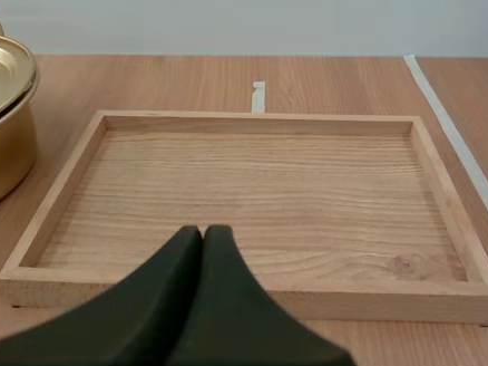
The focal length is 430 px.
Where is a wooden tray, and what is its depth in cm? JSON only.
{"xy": [345, 213], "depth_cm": 27.9}
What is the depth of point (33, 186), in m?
0.313
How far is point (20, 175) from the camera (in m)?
0.309
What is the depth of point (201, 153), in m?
0.329
